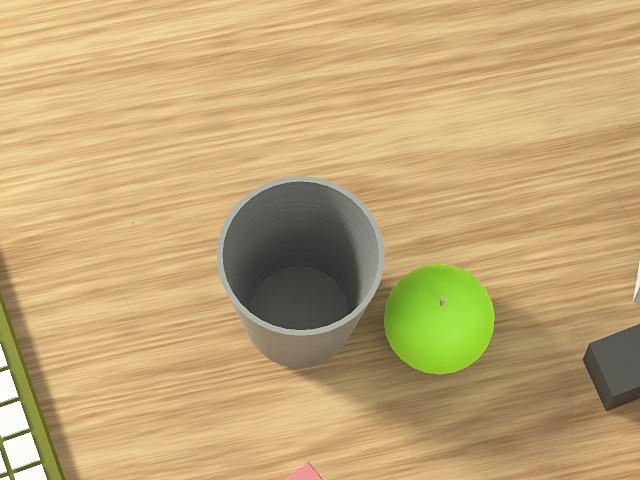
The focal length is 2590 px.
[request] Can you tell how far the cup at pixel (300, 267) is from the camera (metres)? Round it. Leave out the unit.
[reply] 1.5
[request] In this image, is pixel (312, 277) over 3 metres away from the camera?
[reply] no
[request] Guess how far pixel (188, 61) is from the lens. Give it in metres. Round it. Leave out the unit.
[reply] 1.5
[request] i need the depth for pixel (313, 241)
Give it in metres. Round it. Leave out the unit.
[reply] 1.4
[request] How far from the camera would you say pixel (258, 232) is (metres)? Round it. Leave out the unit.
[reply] 1.4
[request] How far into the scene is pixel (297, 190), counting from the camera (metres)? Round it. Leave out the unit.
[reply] 1.4
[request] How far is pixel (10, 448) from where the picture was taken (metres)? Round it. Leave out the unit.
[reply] 1.4
